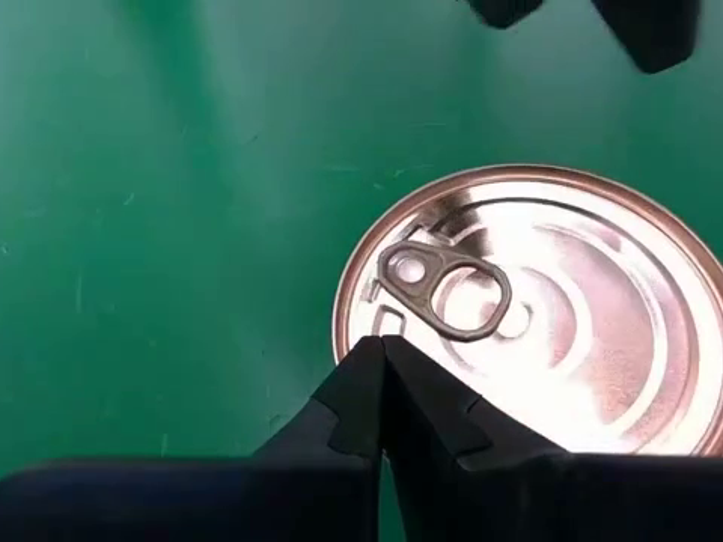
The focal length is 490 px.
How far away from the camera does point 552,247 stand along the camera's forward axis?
0.124m

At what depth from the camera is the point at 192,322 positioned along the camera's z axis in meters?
0.157

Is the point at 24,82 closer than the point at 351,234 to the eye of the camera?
No

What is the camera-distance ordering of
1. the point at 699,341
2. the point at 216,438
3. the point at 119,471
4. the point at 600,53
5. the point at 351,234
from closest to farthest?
1. the point at 119,471
2. the point at 699,341
3. the point at 216,438
4. the point at 351,234
5. the point at 600,53

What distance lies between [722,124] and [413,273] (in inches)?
7.47

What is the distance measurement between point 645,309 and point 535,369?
2.8 cm

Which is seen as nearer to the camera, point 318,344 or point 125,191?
point 318,344

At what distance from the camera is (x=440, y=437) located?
0.208 ft

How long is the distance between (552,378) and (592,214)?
0.135ft

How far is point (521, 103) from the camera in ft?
0.732

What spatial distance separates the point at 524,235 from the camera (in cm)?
12.5

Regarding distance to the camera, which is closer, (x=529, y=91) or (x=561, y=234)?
(x=561, y=234)

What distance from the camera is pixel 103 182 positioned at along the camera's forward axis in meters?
0.187

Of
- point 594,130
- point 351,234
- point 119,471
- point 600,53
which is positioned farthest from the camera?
point 600,53

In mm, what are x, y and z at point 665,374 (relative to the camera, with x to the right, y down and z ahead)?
(66, 23, 109)

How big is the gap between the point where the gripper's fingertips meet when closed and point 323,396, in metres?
0.037

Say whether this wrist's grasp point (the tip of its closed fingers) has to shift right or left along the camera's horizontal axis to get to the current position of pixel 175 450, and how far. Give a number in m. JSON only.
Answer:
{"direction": "left", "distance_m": 0.058}

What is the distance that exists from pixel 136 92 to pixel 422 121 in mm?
129

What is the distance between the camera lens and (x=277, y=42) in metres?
0.240

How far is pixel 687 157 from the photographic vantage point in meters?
0.209

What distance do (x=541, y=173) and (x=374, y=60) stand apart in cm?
14.1

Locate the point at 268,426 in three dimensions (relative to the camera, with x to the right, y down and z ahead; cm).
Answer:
(-2.7, 4.5, 14.1)

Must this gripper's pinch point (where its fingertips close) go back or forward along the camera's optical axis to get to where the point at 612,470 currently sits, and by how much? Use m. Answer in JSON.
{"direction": "back", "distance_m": 0.074}

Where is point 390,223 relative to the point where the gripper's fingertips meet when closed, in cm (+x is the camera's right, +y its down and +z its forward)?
(0.2, -3.2, 1.5)

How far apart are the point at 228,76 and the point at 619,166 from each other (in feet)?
0.579

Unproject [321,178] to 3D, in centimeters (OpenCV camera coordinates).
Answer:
(-1.6, -3.7, 19.4)

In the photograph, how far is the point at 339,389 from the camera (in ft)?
0.253
